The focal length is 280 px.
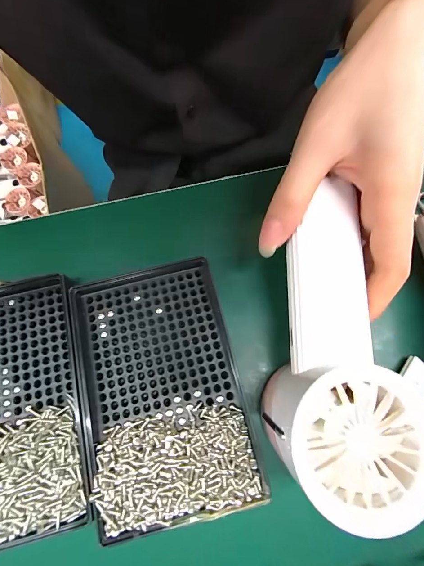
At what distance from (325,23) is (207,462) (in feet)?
1.001

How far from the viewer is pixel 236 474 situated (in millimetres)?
143

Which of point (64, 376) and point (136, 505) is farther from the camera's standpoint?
point (64, 376)

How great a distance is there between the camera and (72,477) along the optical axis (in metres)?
0.143

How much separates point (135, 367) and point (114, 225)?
5.00 inches

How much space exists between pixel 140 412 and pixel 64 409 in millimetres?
43

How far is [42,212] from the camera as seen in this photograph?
65.2 centimetres

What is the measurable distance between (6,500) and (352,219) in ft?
0.750

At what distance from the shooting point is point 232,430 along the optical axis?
0.154m

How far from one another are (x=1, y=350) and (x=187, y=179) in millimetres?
257

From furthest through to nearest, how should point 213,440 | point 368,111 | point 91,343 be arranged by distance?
point 91,343 → point 213,440 → point 368,111

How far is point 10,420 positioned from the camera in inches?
6.28

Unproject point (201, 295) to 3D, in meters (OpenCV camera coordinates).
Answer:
(-0.007, 0.008, 0.180)

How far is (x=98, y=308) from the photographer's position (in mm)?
178

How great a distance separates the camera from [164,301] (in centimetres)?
17.9

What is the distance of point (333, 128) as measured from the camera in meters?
0.134

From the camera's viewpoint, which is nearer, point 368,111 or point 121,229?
point 368,111

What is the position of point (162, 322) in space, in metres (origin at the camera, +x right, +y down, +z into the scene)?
(-0.030, 0.025, 0.175)

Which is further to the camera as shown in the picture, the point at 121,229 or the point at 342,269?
the point at 121,229

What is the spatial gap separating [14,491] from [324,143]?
0.229 m

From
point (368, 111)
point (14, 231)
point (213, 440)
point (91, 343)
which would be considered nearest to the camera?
point (368, 111)

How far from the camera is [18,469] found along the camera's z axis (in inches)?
5.74

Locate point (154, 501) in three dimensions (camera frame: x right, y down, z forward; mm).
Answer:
(-28, 107, 138)
